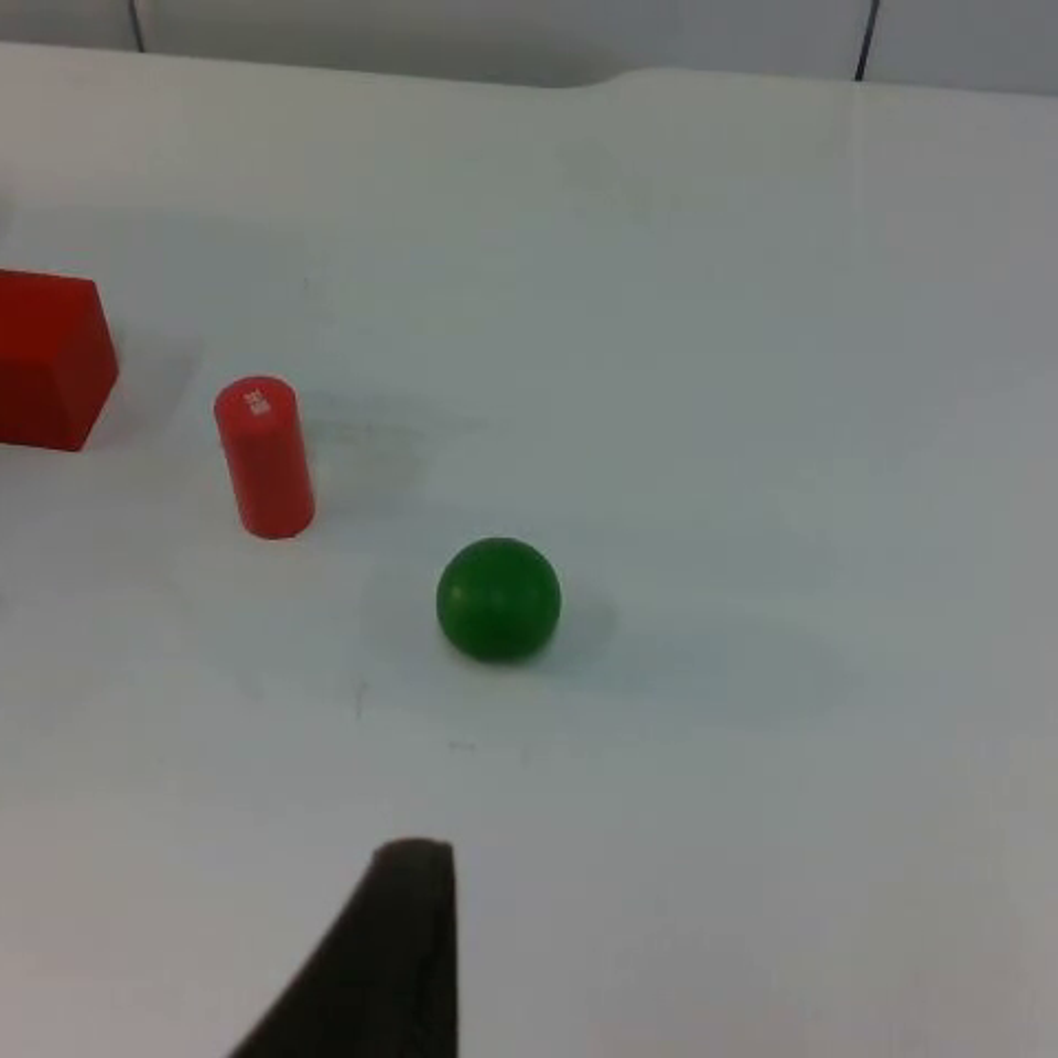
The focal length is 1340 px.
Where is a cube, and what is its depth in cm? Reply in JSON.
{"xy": [23, 360], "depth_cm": 50.4}
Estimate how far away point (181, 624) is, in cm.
48.3
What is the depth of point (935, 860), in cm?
42.5
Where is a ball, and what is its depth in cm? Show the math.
Location: (499, 598)
Edge pixels: (499, 538), (499, 662)
Size in pixels = 662 − 538 = 124 px
Actual size ≈ 4.3 cm
Distance from the camera = focal length × actual size / size in pixels = 1340 × 4.3 / 124 = 46.5 cm
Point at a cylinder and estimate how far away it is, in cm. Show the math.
Location: (267, 457)
Edge pixels: (229, 467), (306, 448)
Size in pixels = √((306 − 229)² + (467 − 448)²) = 79 px
Actual size ≈ 2.8 cm
Distance from the camera = focal length × actual size / size in pixels = 1340 × 2.8 / 79 = 47.5 cm
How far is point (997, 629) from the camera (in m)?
0.486
